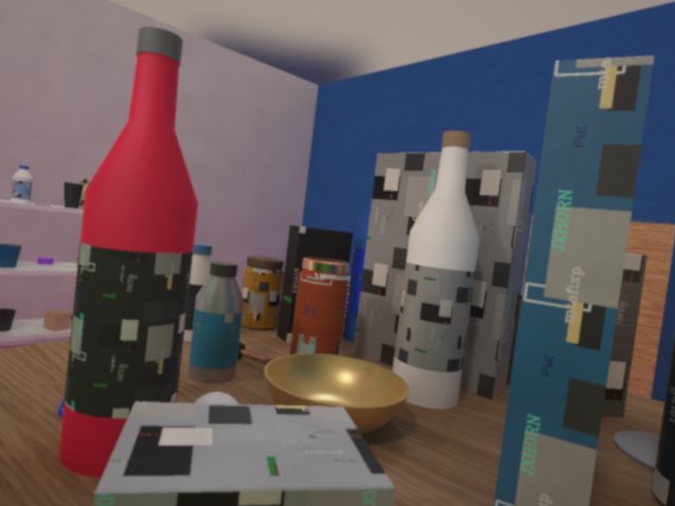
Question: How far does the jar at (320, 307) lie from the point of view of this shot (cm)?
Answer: 52.4 cm

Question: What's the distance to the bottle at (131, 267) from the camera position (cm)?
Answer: 27.5 cm

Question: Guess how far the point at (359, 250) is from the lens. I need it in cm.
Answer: 70.3 cm

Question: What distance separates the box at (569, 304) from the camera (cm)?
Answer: 26.2 cm

